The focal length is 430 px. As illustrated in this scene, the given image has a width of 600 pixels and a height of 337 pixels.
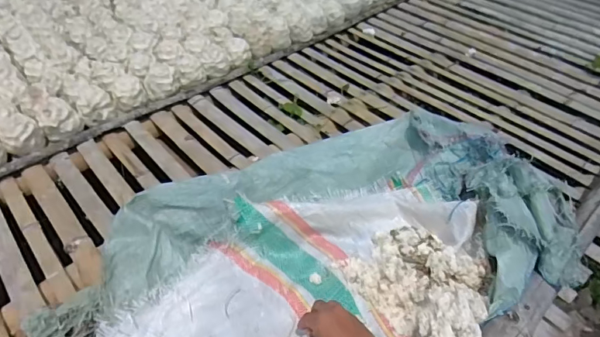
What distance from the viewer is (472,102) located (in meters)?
1.184

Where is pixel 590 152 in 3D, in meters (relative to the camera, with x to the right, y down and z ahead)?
(0.698, -0.038, 1.024)

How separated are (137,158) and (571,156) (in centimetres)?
103.4

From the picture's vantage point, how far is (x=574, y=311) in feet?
5.133

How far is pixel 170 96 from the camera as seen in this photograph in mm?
1187

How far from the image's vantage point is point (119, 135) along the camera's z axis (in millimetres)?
1109

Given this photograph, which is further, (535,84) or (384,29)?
(384,29)

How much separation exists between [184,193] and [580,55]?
4.192ft

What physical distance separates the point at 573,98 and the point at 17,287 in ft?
4.526

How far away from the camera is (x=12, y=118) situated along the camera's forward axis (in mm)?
979

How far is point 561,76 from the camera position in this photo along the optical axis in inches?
50.21

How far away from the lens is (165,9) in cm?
146.1

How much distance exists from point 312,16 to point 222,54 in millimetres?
362

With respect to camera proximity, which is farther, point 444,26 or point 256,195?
point 444,26

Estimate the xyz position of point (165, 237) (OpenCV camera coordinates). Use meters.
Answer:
(-0.230, 0.119, 0.739)

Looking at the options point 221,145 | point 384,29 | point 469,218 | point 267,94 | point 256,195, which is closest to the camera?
point 469,218

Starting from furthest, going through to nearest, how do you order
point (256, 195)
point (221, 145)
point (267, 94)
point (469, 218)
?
point (267, 94) → point (221, 145) → point (256, 195) → point (469, 218)

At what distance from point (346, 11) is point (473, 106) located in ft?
2.016

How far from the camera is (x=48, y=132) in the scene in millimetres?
1039

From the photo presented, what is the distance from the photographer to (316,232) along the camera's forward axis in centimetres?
79.2

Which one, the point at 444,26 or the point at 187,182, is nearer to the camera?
the point at 187,182

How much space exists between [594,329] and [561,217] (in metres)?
1.081

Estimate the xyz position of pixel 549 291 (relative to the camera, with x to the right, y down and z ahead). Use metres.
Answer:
(0.396, 0.196, 0.667)
